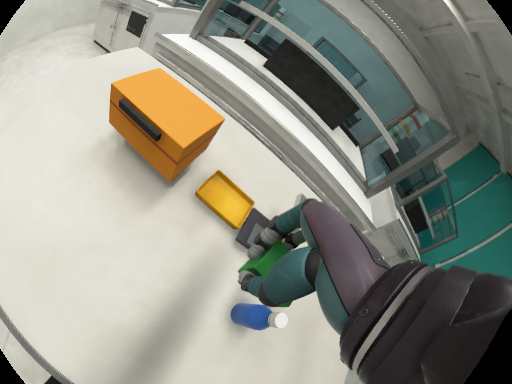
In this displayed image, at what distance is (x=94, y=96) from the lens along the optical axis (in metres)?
0.37

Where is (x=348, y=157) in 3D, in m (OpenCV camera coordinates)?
(0.594, -0.221, 1.043)

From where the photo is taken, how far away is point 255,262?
0.558 feet

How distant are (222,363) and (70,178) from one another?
0.56 meters

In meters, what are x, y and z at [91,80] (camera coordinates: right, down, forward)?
(-0.603, -0.409, 0.372)

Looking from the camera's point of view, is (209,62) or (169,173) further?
(209,62)

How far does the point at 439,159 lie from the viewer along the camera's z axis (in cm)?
358.9

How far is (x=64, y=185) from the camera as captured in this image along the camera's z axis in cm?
25.0

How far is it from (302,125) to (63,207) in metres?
1.06

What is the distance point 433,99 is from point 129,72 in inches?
253.22

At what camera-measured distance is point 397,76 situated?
95.1 centimetres

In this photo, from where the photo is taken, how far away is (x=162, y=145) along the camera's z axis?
0.30 meters

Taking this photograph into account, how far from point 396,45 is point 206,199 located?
5764mm

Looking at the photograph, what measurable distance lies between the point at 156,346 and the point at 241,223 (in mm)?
375

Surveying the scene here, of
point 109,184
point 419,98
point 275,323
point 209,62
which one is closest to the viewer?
point 275,323

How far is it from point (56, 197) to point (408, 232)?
307.6 centimetres

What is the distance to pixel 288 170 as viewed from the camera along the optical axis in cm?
76.8

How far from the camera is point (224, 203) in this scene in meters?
0.50

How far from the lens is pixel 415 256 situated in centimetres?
177.4

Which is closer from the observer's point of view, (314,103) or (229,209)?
(229,209)

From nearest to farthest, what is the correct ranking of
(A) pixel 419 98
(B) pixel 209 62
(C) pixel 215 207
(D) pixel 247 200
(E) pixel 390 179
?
(C) pixel 215 207
(D) pixel 247 200
(B) pixel 209 62
(E) pixel 390 179
(A) pixel 419 98

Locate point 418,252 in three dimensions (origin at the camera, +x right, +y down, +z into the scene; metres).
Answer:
(2.682, 0.999, 2.010)

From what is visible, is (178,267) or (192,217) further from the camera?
(192,217)
